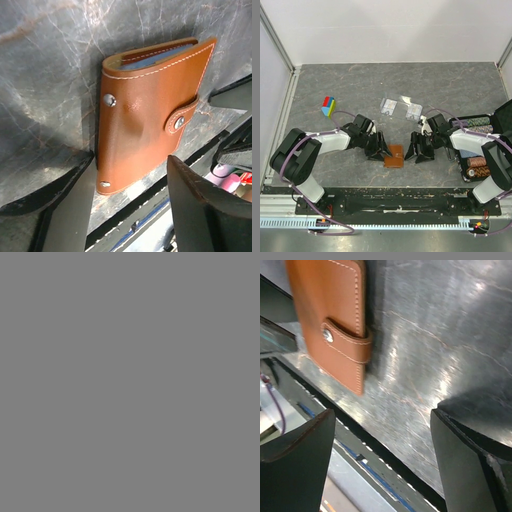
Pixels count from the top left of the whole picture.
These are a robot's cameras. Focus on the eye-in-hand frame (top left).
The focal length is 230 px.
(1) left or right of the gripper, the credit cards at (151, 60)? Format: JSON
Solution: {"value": "right"}
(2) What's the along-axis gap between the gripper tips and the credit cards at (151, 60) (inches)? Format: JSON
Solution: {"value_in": 0.7}
